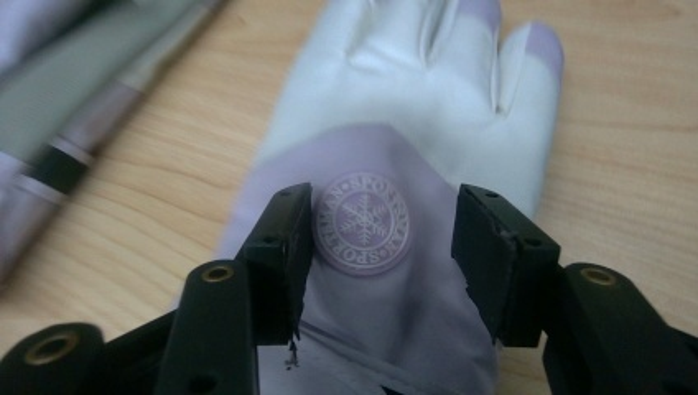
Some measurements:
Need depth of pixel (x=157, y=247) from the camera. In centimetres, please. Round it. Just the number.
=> 16
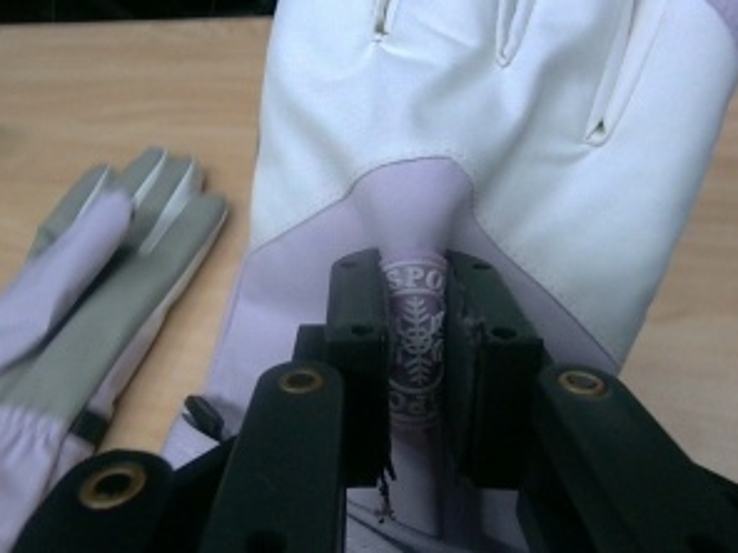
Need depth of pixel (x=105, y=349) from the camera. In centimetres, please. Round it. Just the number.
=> 26
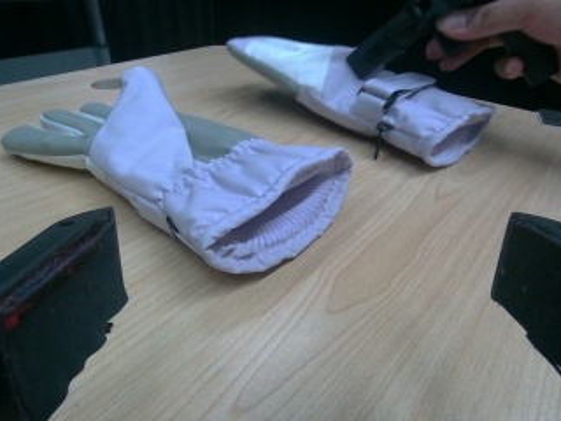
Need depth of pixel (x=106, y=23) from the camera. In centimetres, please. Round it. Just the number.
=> 158
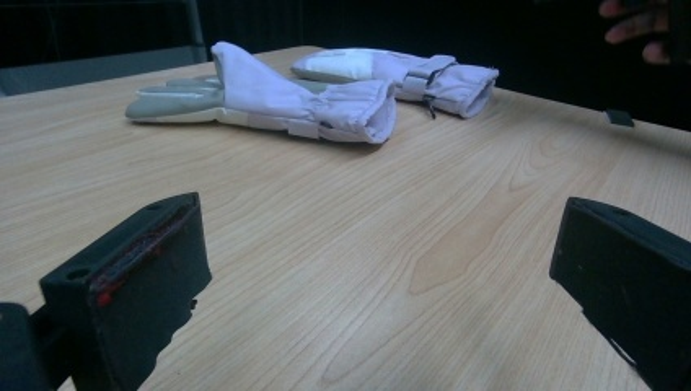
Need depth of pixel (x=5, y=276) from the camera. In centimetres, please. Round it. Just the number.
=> 17
